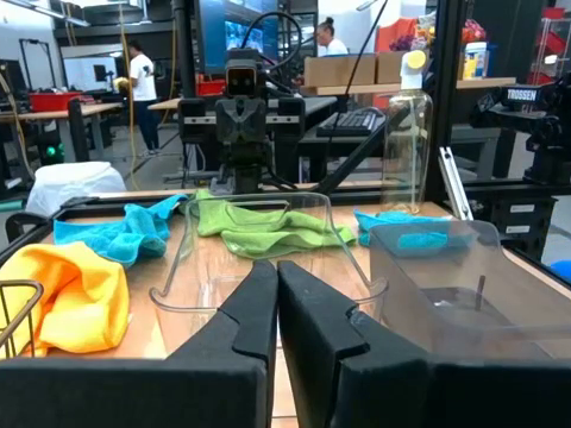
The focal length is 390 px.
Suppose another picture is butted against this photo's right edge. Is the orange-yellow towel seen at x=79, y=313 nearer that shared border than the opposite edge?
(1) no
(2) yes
1
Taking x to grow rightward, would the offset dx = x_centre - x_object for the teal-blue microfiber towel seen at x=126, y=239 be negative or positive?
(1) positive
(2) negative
1
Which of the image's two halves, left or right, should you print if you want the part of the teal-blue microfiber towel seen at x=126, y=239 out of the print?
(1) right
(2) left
1
